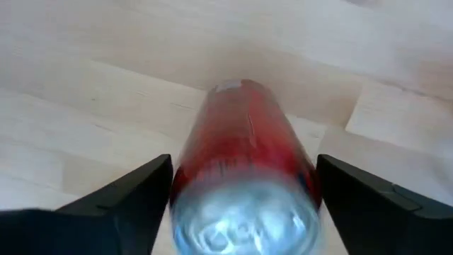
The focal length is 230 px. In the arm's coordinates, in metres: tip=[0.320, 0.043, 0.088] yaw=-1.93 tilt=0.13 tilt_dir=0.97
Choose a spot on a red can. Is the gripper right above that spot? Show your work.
Red can: at (244, 134)
Spot straight below the gripper: (249, 167)
Error right in the picture ≈ -0.003 m
Error up in the picture ≈ 0.016 m
Picture right, in the arm's axes = (cos(yaw), sin(yaw)) = (cos(-1.93), sin(-1.93)) = (-0.352, -0.936)
Picture up, in the arm's axes = (-sin(yaw), cos(yaw)) = (0.936, -0.352)
Move = error right · picture right + error up · picture up = -0.003 · (-0.352, -0.936) + 0.016 · (0.936, -0.352) = (0.016, -0.003) m
New position = tip + move = (0.320, 0.043) + (0.016, -0.003) = (0.336, 0.040) m
Distance to move = √(0.016² + (-0.003)²) = 0.016 m
Lined up (within 0.02 m)? 0.016 < 0.02, so yes
